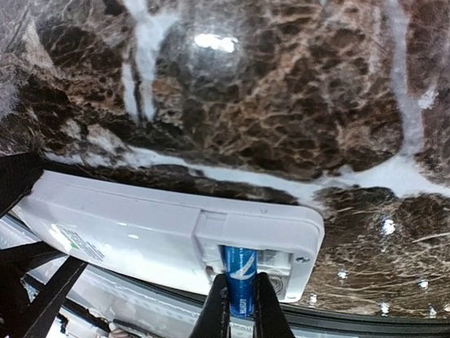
up/down in my cam frame to face the blue battery at (240, 259)
Answer:
The gripper, to aim squarely at the blue battery at (240, 259), must move in the image up.
